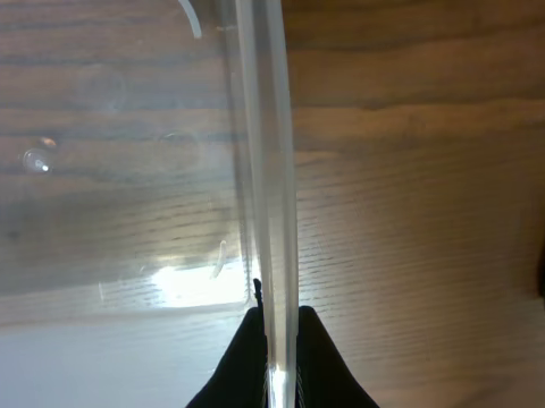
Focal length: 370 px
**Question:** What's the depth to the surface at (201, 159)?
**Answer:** 6.8 inches

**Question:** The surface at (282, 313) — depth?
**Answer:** 8.0 inches

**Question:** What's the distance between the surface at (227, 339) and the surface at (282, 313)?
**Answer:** 1.5 inches

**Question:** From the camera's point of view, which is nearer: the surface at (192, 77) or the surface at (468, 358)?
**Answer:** the surface at (192, 77)

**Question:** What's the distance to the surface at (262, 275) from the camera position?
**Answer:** 7.8 inches

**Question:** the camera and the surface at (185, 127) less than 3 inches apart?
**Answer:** no

